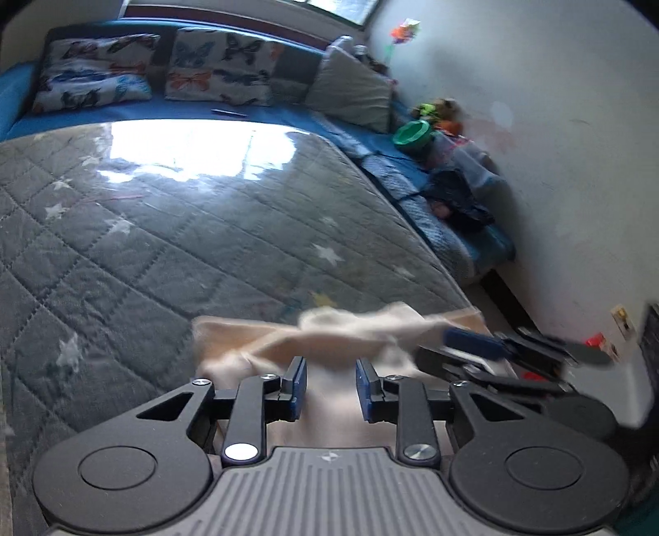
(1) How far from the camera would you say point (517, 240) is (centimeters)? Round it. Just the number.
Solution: 162
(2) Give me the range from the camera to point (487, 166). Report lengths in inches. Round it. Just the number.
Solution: 62
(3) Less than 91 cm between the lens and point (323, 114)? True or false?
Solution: false
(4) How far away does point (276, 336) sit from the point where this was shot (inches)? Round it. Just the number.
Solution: 7
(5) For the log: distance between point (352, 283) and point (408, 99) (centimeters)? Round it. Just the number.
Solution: 236
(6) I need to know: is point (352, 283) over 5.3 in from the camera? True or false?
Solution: true
